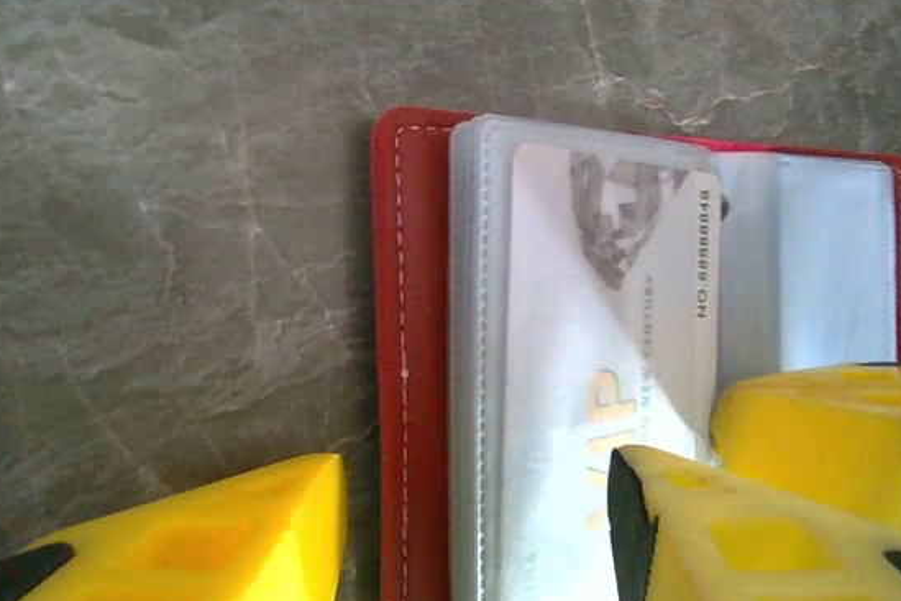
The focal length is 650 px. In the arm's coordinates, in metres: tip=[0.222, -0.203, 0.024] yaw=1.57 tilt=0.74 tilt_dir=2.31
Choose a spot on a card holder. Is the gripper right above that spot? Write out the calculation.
Card holder: at (409, 389)
Spot straight below the gripper: (456, 473)
Gap right in the picture ≈ -0.005 m
Gap up in the picture ≈ 0.012 m
Picture right, in the arm's axes = (cos(yaw), sin(yaw)) = (cos(1.57), sin(1.57)) = (0.001, 1.000)
Picture up, in the arm's axes = (-sin(yaw), cos(yaw)) = (-1.000, 0.001)
Move = gap right · picture right + gap up · picture up = -0.005 · (0.001, 1.000) + 0.012 · (-1.000, 0.001) = (-0.012, -0.005) m
Target = tip + move = (0.222, -0.203) + (-0.012, -0.005) = (0.210, -0.208) m
Distance to move = √((-0.012)² + (-0.005)²) = 0.013 m
Lined up (within 0.02 m)? 0.013 < 0.02, so yes
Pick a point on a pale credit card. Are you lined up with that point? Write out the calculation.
Pale credit card: at (598, 340)
Spot straight below the gripper: (456, 473)
Gap right in the picture ≈ 0.025 m
Gap up in the picture ≈ 0.018 m
Picture right, in the arm's axes = (cos(yaw), sin(yaw)) = (cos(1.57), sin(1.57)) = (0.001, 1.000)
Picture up, in the arm's axes = (-sin(yaw), cos(yaw)) = (-1.000, 0.001)
Move = gap right · picture right + gap up · picture up = 0.025 · (0.001, 1.000) + 0.018 · (-1.000, 0.001) = (-0.018, 0.025) m
Target = tip + move = (0.222, -0.203) + (-0.018, 0.025) = (0.204, -0.178) m
Distance to move = √((-0.018)² + 0.025²) = 0.031 m
Lined up (within 0.02 m)? 0.031 ≥ 0.02, so no
